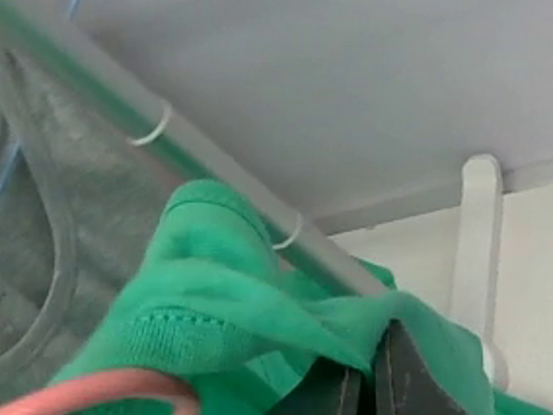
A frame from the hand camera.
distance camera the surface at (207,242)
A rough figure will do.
about 14 cm
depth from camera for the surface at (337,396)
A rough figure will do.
about 10 cm
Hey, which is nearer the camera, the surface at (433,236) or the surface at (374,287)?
the surface at (374,287)
